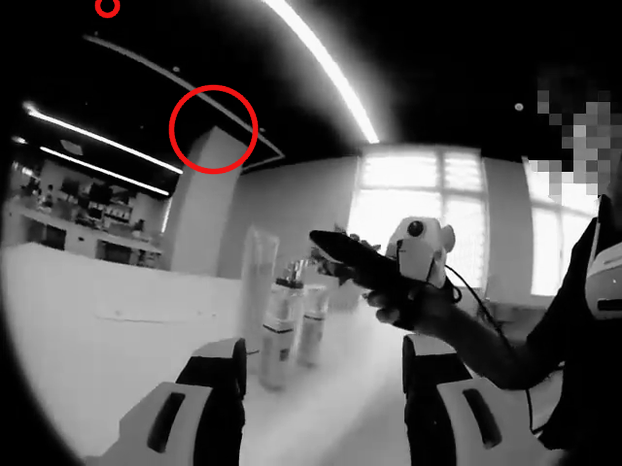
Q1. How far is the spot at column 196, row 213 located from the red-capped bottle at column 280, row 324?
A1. ~2.67 meters

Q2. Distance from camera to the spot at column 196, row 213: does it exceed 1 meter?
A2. Yes

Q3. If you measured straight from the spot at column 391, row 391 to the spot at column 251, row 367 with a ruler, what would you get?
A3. ~0.19 meters

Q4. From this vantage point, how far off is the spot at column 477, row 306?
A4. ~1.68 meters

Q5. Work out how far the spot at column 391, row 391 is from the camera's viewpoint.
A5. ~0.22 meters

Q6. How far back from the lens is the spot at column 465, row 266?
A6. ~1.88 meters

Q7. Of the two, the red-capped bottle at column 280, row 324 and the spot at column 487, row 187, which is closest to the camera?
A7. The red-capped bottle at column 280, row 324

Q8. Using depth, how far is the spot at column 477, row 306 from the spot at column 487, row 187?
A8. ~1.39 meters

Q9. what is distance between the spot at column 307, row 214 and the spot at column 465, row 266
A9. ~2.21 meters

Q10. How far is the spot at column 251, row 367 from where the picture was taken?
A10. ~0.22 meters

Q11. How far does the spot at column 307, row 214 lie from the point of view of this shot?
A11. ~2.97 meters

